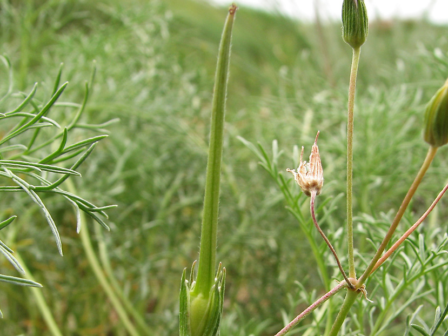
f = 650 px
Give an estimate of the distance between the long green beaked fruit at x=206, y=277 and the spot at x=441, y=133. around 3 centimetres
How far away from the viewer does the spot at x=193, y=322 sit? around 9 centimetres
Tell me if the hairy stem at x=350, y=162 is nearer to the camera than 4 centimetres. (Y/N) N
